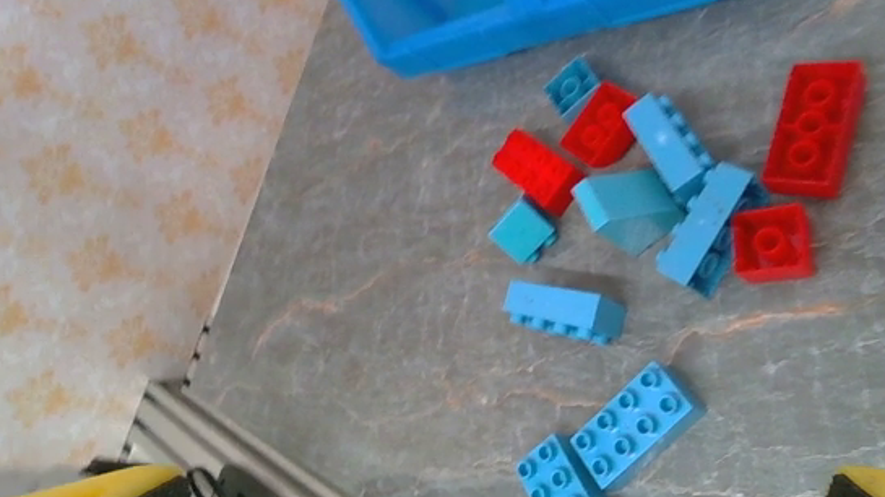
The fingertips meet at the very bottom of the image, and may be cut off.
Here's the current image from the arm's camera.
| the red lego at (806,164) lateral position vs fingertips | Right: 14 cm |
| forward TCP travel left to the long blue brick at (653,408) | 18 cm |
| viewer distance to the red lego at (806,164) | 30 cm |
| L/R of the long blue brick at (653,408) w.r.t. gripper | Right |
